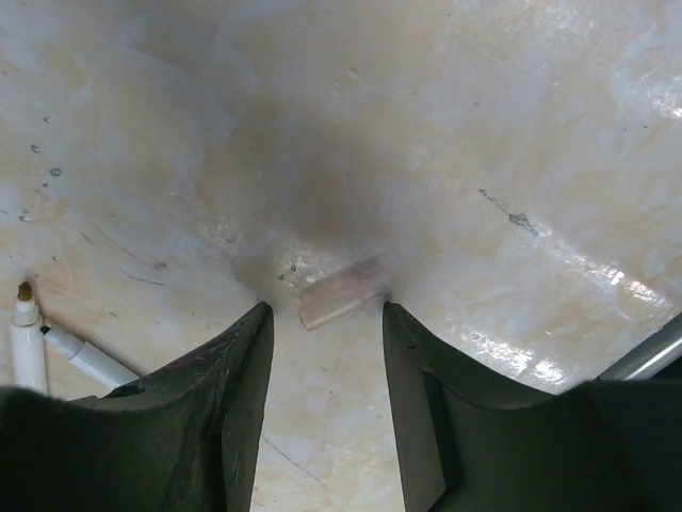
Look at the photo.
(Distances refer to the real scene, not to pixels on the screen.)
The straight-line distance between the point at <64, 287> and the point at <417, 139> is 127 mm.
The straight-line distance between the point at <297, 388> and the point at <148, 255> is 81 mm.
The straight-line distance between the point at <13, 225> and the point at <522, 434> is 152 mm.
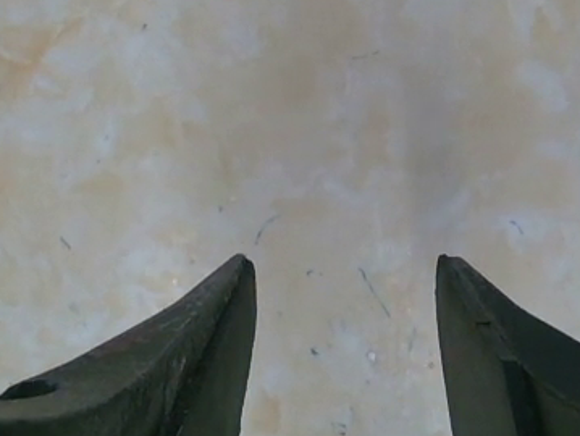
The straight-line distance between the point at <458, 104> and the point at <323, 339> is 117 mm.
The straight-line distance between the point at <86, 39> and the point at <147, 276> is 115 mm.
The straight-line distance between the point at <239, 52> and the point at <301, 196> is 69 mm.
